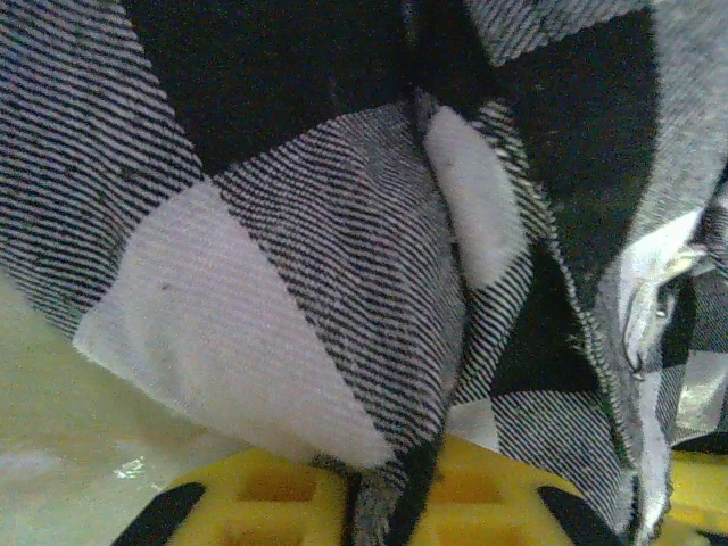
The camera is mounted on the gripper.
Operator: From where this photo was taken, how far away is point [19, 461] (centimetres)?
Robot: 7.9 cm
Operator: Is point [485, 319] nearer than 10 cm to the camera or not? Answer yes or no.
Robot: Yes
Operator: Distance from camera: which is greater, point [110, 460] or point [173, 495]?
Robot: Point [110, 460]
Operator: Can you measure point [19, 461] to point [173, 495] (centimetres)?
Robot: 4.1 cm
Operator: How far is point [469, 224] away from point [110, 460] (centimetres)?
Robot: 8.3 cm
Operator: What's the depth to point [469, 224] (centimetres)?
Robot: 7.0 cm
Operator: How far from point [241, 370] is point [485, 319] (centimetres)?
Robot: 3.9 cm
